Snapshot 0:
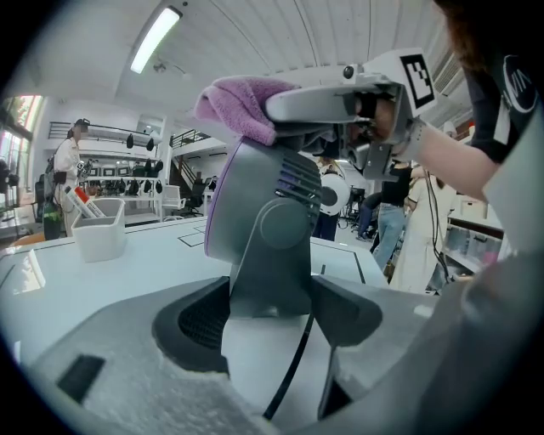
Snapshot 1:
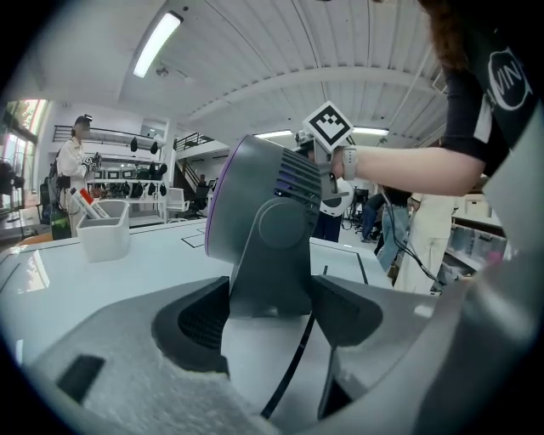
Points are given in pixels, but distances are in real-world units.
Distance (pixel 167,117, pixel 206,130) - 129.2 cm
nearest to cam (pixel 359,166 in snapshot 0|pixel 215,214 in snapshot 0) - Pixel 215,214 in snapshot 0
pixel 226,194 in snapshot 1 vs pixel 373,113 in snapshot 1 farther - Pixel 373,113 in snapshot 1
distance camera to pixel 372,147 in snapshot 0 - 11.2 cm
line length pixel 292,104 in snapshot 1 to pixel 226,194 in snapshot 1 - 326.8 cm
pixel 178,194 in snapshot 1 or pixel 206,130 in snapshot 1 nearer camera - Pixel 178,194 in snapshot 1
